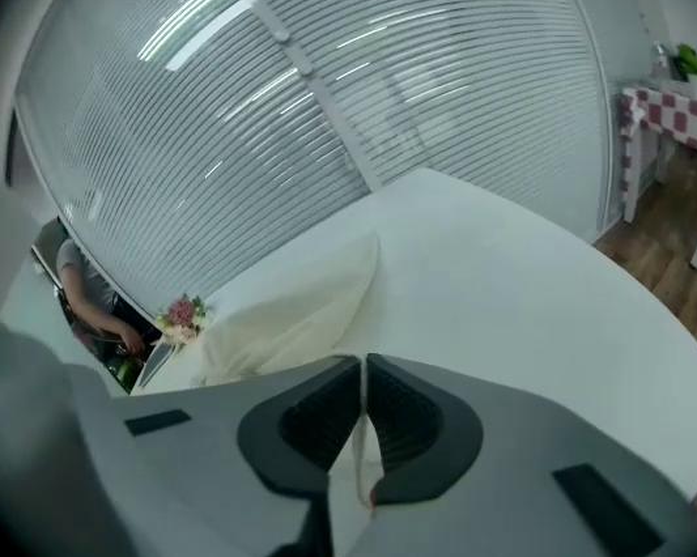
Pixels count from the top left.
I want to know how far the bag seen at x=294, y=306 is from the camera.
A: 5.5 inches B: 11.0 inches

B

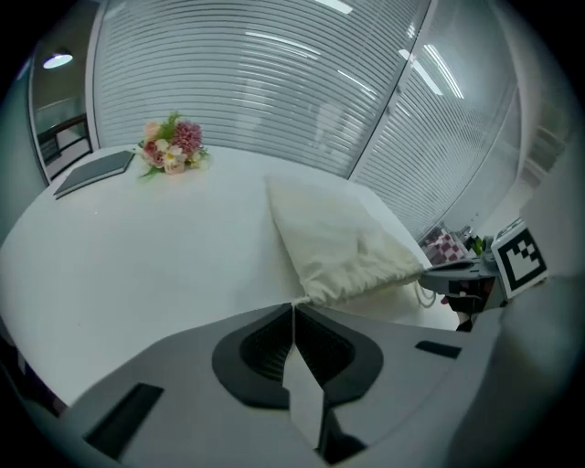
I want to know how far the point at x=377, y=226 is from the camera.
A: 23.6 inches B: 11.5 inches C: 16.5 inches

B

